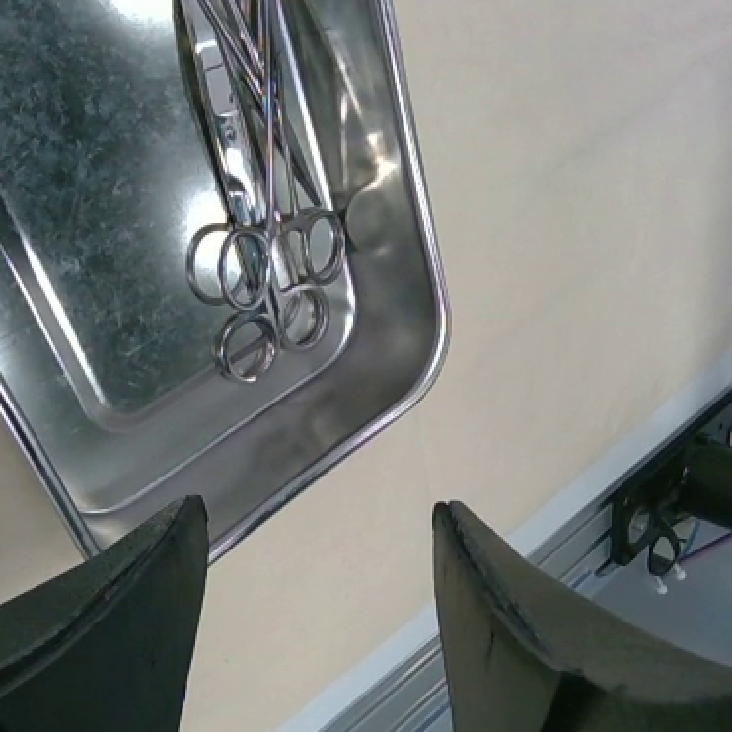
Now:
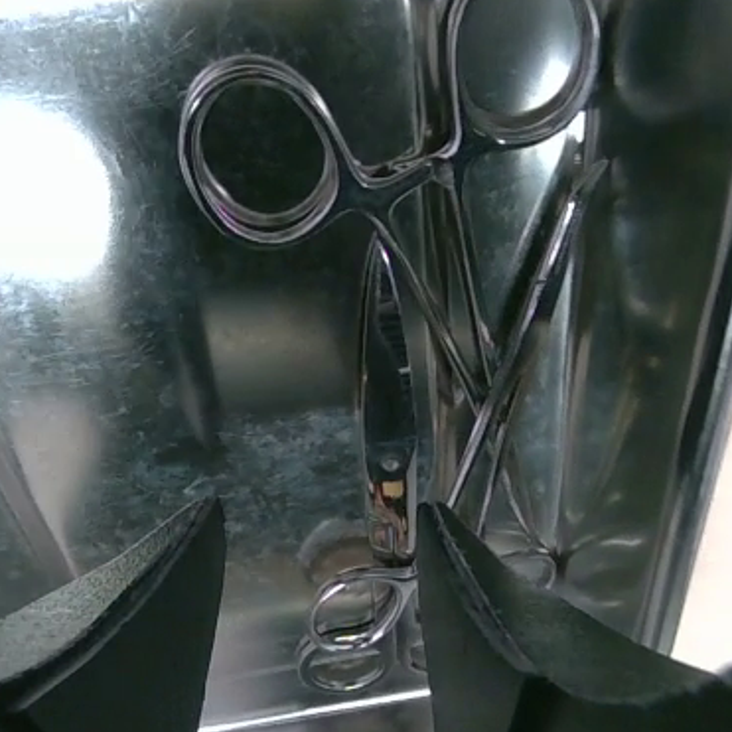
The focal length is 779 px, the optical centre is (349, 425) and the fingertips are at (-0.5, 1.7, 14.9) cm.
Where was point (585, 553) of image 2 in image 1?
[351, 204]
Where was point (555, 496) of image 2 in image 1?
[316, 155]
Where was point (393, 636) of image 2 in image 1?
[269, 306]
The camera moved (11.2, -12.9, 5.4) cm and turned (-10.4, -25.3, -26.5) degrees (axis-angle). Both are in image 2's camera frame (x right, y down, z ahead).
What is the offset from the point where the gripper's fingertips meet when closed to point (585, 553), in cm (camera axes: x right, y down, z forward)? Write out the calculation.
Match in image 1: (351, 204)
Lens distortion: small
Without the rotation = (351, 204) rotated by (10.4, 25.3, 26.5) degrees = (888, 120)
Shift in y = 120 - 553 = -433 px
Pixels from centre = 120 - 425 = -305 px
Depth = (focal length × move down - pixels from centre × move ahead) / shift = (779 × (-12.9) - (-305) × 5.4) / (-433) = (-10049.1 - (-1647)) / (-433) = -8402.1 / (-433) = 19.4 cm
Right of the camera = (x - centre x) × depth / focal length = (585 - 349) × 19.4 / 779 = 5.9 cm
Down from the camera = (y - centre y) × depth / focal length = (553 - 425) × 19.4 / 779 = 3.2 cm
From the fingertips = (right, down, depth) - fingertips = (5.9, 3.2, 19.4) - (-0.5, 1.7, 14.9) = (6.4, 1.5, 4.5) cm
Between the fingers? no
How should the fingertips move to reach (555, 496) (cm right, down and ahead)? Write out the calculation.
Match in image 1: (316, 155)
Lens distortion: small
Without the rotation = (316, 155) rotated by (10.4, 25.3, 26.5) degrees = (877, 46)
Shift in y = 46 - 496 = -450 px
Pixels from centre = 46 - 425 = -379 px
Depth = (focal length × move down - pixels from centre × move ahead) / shift = (779 × (-12.9) - (-379) × 5.4) / (-450) = (-10049.1 - (-2046.6)) / (-450) = -8002.5 / (-450) = 17.8 cm
Right of the camera = (x - centre x) × depth / focal length = (555 - 349) × 17.8 / 779 = 4.7 cm
Down from the camera = (y - centre y) × depth / focal length = (496 - 425) × 17.8 / 779 = 1.6 cm
From the fingertips = (right, down, depth) - fingertips = (4.7, 1.6, 17.8) - (-0.5, 1.7, 14.9) = (5.2, -0.1, 2.9) cm
Between the fingers? no
